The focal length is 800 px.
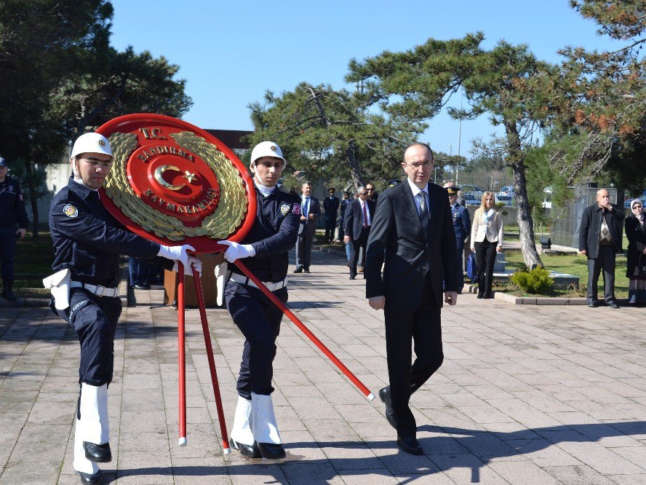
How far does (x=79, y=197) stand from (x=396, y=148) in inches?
735

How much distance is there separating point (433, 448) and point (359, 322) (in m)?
5.43

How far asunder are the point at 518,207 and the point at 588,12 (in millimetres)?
5943

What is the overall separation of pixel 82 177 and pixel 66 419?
1966mm

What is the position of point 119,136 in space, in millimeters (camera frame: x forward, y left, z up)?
(4860, 1223, 637)

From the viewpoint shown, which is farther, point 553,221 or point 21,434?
point 553,221

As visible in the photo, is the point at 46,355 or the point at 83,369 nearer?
the point at 83,369

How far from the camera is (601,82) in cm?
1304

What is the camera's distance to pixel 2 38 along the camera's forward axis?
13424mm

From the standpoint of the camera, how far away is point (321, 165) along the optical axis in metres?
24.8

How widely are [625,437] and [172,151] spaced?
143 inches

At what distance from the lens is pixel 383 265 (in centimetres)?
534

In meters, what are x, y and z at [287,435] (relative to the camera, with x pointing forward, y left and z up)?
(5.45, 0.24, -1.30)

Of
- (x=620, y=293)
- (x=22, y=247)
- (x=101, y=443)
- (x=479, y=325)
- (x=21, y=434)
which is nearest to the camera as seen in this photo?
(x=101, y=443)

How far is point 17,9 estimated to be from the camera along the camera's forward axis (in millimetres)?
13515

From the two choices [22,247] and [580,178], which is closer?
[580,178]

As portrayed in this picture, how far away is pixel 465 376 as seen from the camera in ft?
24.3

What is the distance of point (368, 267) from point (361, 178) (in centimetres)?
1889

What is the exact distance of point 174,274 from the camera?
1108 centimetres

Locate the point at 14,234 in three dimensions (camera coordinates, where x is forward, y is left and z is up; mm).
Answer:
(11133, 4237, 115)

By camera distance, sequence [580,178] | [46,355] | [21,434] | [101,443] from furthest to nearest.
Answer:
[580,178], [46,355], [21,434], [101,443]

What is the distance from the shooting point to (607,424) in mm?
5877

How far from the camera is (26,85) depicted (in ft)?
49.6
